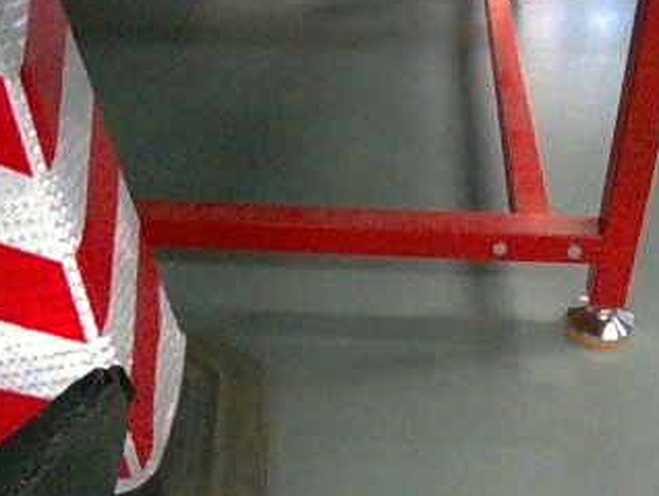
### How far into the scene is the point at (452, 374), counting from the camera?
92.7 cm.

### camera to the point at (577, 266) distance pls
107.3 cm.

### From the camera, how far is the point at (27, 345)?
61.4 cm.

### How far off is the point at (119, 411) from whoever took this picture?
10.6 cm.

